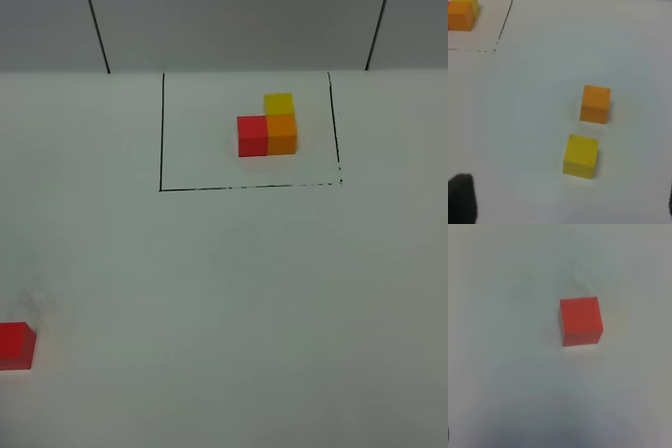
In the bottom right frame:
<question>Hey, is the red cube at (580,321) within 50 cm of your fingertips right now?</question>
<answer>yep</answer>
